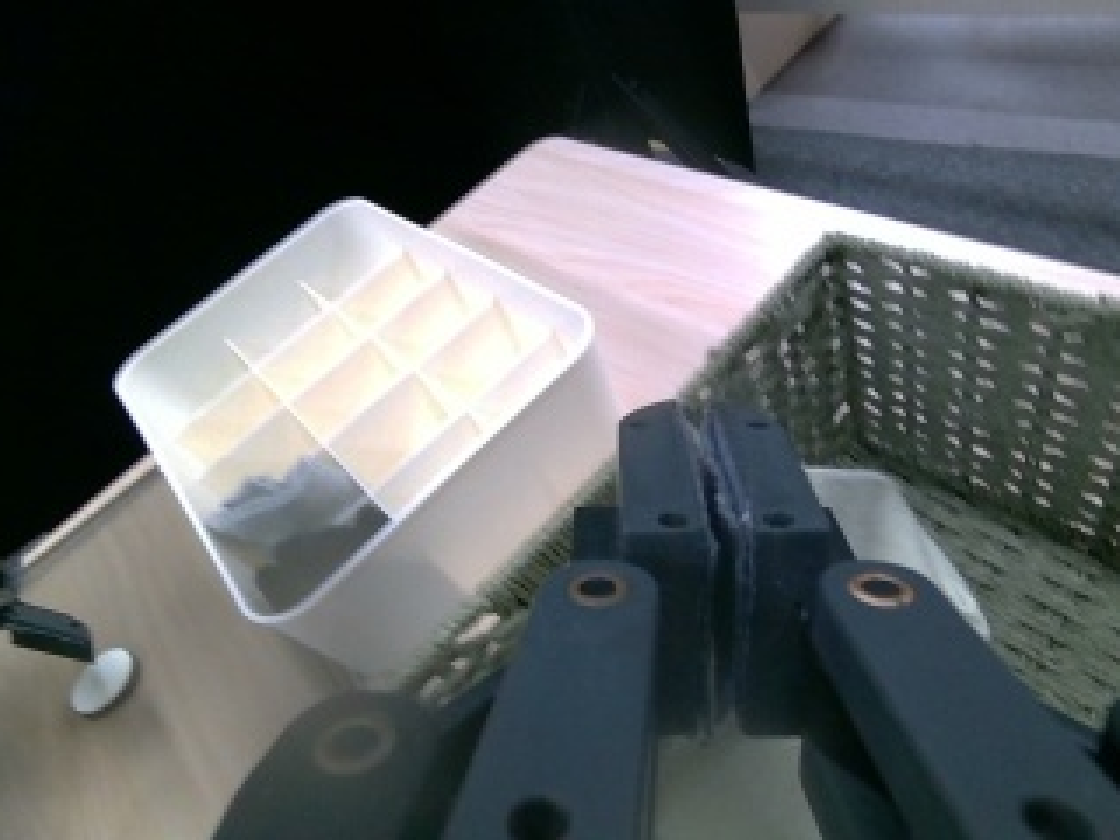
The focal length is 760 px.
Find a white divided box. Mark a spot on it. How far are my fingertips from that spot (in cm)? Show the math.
Where the fingertips would meet: pixel (684, 475), depth ≈ 11.2 cm
White divided box: pixel (372, 407), depth ≈ 41.7 cm
Ahead = object depth − fingertip depth = 41.7 − 11.2 = 30.5 cm
Right of the fingertips ≈ -14.7 cm
Down from the fingertips ≈ -1.5 cm
Total distance = √(ahead² + right² + down²) = √(30.5² + (-14.7)² + (-1.5)²) = 33.9 cm
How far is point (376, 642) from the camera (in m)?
0.336
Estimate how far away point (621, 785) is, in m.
0.049
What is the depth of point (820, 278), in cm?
27.6
